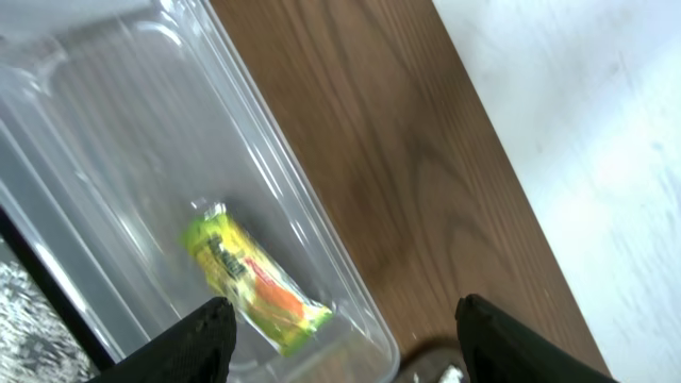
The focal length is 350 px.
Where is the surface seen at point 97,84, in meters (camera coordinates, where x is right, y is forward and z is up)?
(-0.186, 0.260, 0.082)

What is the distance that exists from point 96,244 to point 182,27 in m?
0.18

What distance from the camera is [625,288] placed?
0.36 metres

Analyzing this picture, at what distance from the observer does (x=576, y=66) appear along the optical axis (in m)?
0.28

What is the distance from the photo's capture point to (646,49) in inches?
9.38

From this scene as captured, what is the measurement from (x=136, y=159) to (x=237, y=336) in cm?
16.6

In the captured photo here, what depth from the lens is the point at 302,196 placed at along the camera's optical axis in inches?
12.22

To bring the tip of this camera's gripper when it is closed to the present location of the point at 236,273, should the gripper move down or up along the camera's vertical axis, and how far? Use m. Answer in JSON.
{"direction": "down", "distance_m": 0.029}

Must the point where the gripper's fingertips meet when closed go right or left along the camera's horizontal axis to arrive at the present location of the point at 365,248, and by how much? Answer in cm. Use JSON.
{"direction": "right", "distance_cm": 2.3}

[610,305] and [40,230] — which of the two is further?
[610,305]

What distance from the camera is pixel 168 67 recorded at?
0.28 m

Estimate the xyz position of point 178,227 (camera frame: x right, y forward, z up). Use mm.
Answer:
(-132, 276, -28)

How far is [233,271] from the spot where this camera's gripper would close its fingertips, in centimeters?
19.2

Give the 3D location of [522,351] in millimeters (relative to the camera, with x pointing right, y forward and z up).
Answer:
(34, 64, -30)

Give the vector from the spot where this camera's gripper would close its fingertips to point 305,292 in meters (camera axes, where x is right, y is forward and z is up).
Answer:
(-0.032, 0.215, -0.056)

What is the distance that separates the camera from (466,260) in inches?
14.45

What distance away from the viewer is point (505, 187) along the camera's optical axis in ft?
1.27

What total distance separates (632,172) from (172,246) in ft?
1.27

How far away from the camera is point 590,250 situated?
36.8cm

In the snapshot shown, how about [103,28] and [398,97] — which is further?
[398,97]

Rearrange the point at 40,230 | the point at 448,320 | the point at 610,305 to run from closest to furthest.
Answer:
the point at 40,230 < the point at 448,320 < the point at 610,305

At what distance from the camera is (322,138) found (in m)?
0.32

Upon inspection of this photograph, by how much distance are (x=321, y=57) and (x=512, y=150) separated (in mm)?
231

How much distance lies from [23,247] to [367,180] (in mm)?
271

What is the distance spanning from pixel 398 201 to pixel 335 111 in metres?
0.11

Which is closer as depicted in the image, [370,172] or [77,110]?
[77,110]

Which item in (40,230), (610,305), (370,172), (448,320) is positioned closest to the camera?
(40,230)
